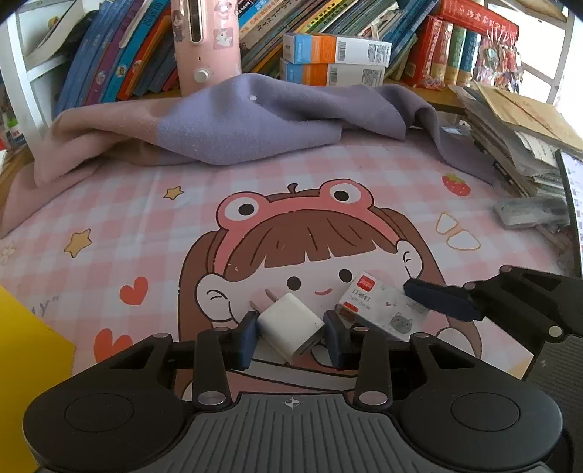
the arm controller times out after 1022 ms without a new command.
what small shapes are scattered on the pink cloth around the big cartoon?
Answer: stars, hearts and a strawberry
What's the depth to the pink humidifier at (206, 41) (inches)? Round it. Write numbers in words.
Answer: Ten inches.
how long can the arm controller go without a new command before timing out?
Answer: 1022 ms
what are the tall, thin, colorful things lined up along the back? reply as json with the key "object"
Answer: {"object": "books"}
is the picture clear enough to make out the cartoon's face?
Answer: yes, the cartoon's face is clear and easy to make out.
